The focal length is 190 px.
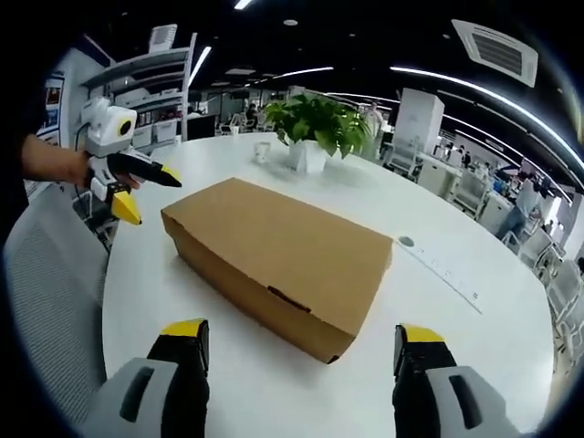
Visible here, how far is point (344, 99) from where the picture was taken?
5091mm

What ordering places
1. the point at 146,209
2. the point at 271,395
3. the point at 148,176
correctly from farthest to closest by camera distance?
the point at 146,209 → the point at 148,176 → the point at 271,395

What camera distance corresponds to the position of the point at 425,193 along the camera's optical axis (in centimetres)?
75.2

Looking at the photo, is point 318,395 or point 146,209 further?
point 146,209

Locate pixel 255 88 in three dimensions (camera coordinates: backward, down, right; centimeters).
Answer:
(-526.1, -517.2, -161.1)

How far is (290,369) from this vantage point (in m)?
0.172

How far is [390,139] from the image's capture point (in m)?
4.467

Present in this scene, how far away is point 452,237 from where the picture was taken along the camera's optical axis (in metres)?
0.455

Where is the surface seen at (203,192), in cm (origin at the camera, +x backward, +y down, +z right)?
(-28.3, -7.0, -16.0)

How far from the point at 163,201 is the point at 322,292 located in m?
0.495

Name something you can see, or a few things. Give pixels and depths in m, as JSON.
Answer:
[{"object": "long pale ruler-like strip", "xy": [442, 270], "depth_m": 0.329}, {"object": "small white cup", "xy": [261, 151], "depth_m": 0.709}, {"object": "small dark disc", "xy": [406, 242], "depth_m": 0.399}]

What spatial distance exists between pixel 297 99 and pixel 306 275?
54.2 centimetres

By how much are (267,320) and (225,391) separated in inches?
3.80

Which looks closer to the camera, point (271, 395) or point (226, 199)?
point (271, 395)

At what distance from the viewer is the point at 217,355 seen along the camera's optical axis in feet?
0.558

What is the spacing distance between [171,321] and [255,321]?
0.115 m

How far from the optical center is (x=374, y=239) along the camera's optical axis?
0.744 feet

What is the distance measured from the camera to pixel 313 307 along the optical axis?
0.141 metres
